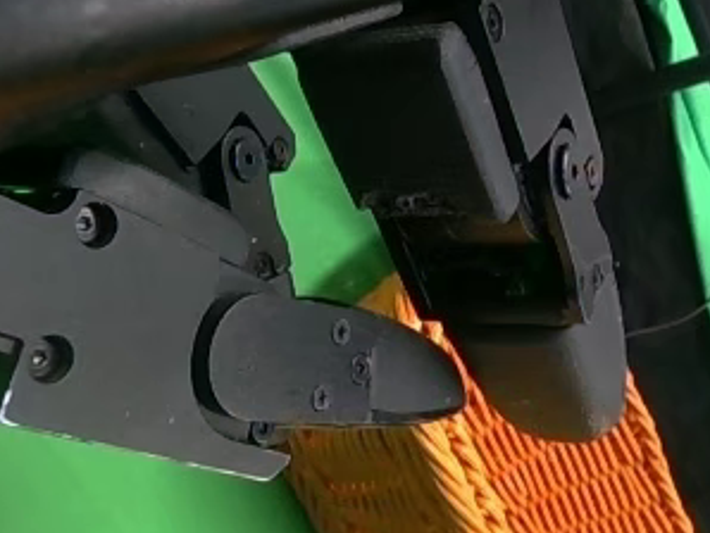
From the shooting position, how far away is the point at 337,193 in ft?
1.433

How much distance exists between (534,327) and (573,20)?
73.3 cm

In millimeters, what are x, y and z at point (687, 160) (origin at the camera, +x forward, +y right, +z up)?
(863, 320, 102)

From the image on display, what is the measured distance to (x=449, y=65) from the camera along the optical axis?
122mm

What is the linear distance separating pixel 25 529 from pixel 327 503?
116 millimetres

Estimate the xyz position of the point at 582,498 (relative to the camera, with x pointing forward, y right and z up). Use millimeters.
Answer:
(469, 116, -119)

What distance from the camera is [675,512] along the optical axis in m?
0.465

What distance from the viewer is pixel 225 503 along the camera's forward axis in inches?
12.67

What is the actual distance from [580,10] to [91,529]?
0.694 m

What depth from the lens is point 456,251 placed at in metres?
0.162

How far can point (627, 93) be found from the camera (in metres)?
0.822

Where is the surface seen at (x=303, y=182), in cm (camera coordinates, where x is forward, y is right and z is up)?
(41.7, -2.1, 3.7)

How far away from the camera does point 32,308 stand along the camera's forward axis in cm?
10.1

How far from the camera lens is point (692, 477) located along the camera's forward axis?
0.965 meters

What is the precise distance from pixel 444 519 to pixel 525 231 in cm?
17.0

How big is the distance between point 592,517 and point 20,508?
30.5cm

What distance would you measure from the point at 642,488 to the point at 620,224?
471 millimetres

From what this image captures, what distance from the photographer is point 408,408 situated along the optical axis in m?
0.160
